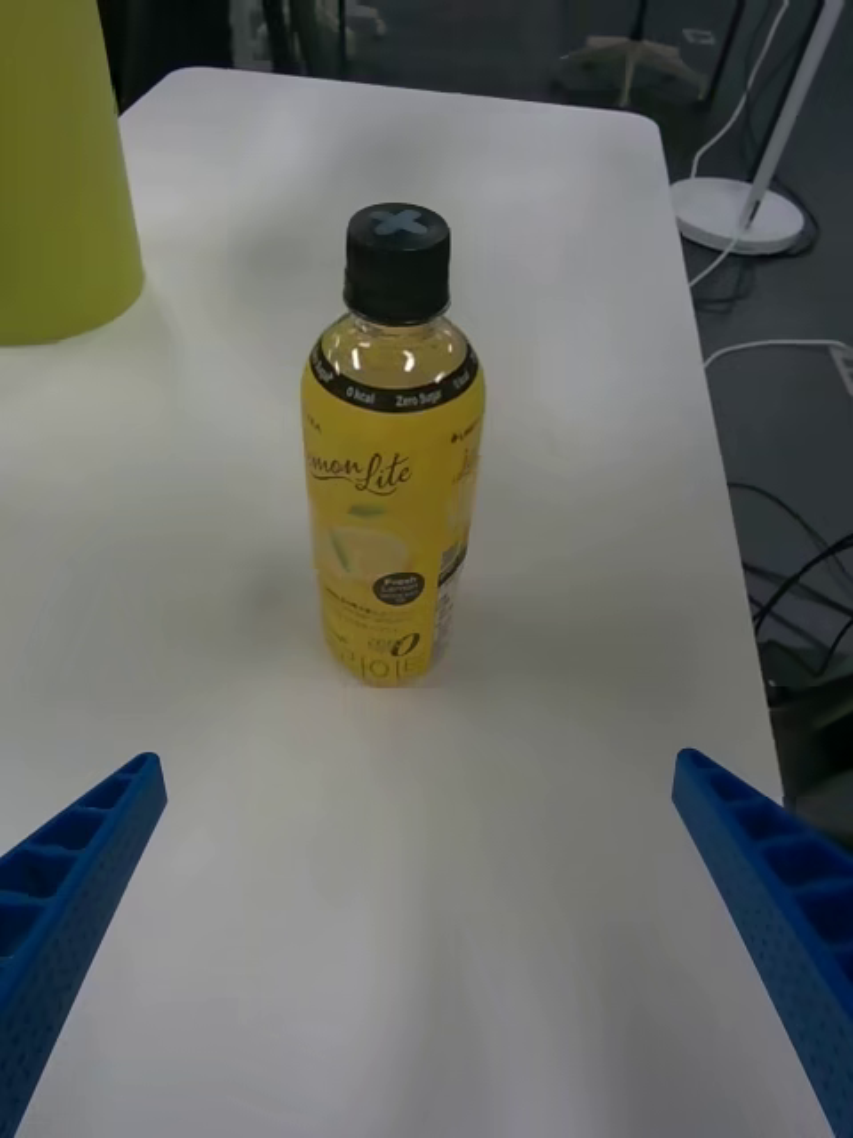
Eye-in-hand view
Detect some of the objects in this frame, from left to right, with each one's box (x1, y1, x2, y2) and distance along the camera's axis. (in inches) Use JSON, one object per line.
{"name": "yellow-green container", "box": [0, 0, 144, 345], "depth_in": 18.3}
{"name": "yellow lemon drink bottle", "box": [302, 203, 485, 686], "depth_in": 8.3}
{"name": "white round stand base", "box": [672, 178, 805, 256], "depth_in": 89.4}
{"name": "black cable", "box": [727, 480, 853, 585], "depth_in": 55.7}
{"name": "black cable", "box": [743, 562, 853, 617], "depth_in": 52.6}

